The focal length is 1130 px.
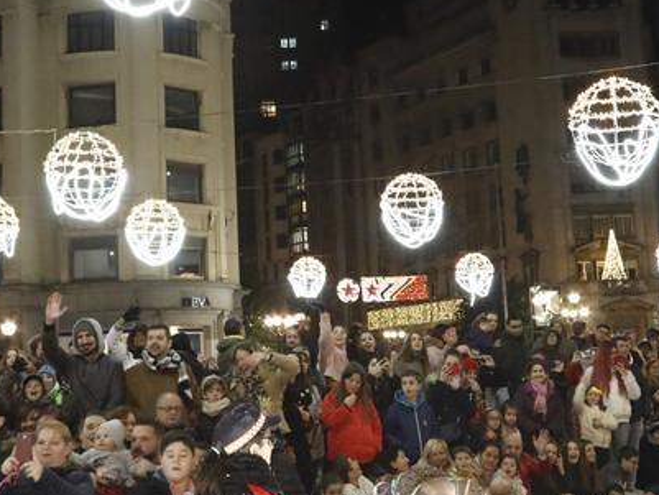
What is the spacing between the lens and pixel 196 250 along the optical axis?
35.0 meters

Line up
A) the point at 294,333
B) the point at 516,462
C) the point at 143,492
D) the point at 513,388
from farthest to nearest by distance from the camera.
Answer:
the point at 294,333, the point at 513,388, the point at 516,462, the point at 143,492

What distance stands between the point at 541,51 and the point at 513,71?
2215 millimetres

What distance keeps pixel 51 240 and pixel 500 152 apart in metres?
30.9

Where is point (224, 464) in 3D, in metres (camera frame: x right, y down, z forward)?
(-0.62, 1.27, 6.71)

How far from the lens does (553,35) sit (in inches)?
2180

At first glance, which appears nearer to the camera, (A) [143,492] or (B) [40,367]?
(A) [143,492]

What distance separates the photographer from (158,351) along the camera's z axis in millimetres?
11823

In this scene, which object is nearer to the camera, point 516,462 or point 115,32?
point 516,462

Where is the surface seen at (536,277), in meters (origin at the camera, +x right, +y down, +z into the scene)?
(10.29, 1.43, 57.53)

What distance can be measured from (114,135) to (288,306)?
43933mm

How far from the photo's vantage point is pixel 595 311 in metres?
56.4

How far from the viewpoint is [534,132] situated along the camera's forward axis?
57119 mm

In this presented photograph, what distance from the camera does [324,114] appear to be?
261ft

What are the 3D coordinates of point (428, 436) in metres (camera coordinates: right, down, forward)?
(0.96, 1.87, 11.43)

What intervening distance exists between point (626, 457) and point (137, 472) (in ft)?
21.9

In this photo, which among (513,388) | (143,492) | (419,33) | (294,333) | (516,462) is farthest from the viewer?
(419,33)

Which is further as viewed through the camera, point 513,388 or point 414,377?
point 513,388

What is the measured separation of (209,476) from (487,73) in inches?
2197

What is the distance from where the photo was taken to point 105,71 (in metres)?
34.6

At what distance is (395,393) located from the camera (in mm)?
11949

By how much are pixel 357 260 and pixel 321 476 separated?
224 feet

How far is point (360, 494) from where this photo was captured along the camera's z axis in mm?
9120
